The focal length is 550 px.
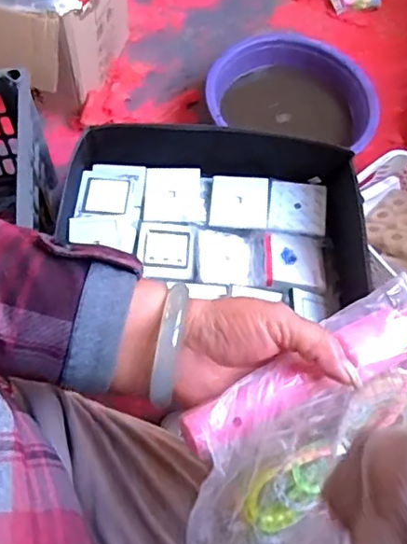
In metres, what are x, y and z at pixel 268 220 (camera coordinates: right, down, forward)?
(0.098, -0.081, 0.843)

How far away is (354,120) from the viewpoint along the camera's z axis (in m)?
0.96

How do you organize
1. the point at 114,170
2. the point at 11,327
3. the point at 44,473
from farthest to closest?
the point at 114,170
the point at 11,327
the point at 44,473

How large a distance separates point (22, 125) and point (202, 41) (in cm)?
52.2

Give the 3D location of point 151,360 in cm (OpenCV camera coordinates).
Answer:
(-3.2, 5.1, 34.5)

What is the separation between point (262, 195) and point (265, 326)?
0.54 meters

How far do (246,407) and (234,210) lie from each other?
1.794ft

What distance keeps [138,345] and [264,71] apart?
2.563 feet

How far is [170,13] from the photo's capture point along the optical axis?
3.681ft

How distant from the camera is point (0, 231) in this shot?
342 millimetres

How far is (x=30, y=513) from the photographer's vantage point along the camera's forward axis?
0.23 meters

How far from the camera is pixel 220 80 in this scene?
981 mm

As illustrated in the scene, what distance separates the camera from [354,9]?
1.17 m

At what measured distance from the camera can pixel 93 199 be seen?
0.83 metres

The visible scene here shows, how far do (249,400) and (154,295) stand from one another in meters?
0.08

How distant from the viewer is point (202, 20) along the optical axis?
1101 millimetres

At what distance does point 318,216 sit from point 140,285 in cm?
55.3

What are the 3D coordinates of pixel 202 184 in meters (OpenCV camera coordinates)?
(-0.002, -0.142, 0.870)

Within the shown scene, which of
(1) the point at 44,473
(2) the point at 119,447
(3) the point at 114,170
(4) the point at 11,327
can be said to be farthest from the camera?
(3) the point at 114,170

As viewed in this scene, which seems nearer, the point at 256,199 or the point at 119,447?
the point at 119,447

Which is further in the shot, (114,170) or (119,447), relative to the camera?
(114,170)

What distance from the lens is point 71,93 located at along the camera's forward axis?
948 mm
